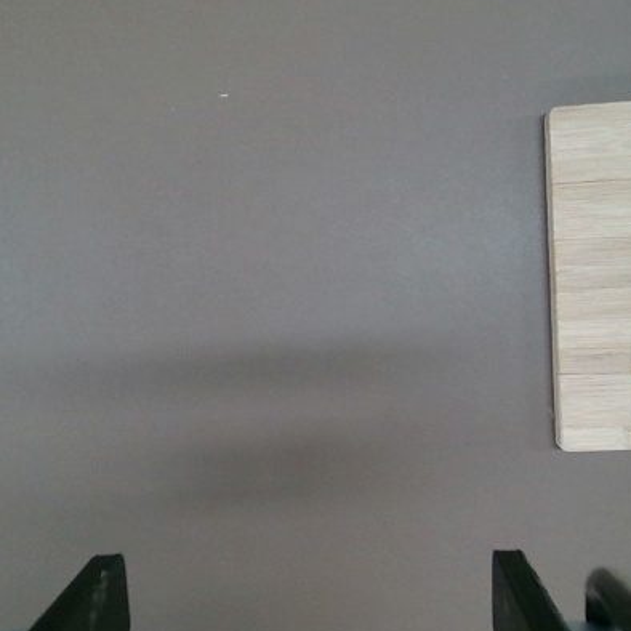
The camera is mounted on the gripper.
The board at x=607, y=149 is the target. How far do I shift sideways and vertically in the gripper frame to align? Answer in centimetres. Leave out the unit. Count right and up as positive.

[+18.8, +15.5]

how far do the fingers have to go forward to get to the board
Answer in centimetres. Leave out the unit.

27.2

